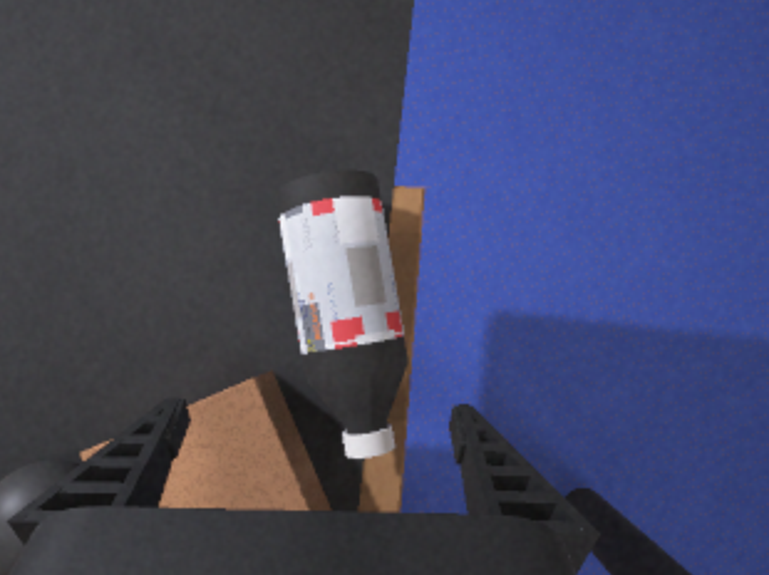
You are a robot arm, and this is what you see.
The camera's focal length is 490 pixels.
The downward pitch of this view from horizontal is 86°.
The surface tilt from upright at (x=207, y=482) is 90°.
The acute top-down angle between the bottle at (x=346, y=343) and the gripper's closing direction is 79°.
